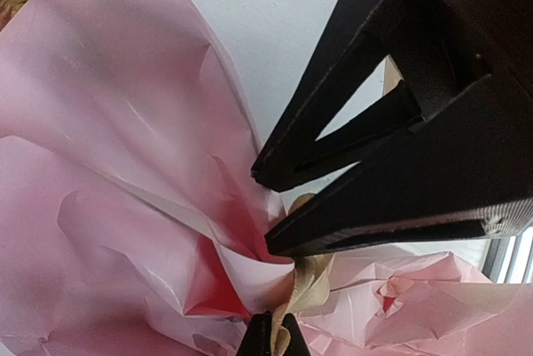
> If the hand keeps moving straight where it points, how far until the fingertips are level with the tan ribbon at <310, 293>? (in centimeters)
0.6 cm
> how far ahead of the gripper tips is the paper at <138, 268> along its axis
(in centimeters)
1.0 cm
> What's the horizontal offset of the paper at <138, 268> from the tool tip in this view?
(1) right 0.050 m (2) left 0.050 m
2
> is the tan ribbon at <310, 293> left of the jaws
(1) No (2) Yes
1
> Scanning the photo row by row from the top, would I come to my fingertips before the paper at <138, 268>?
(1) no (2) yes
1
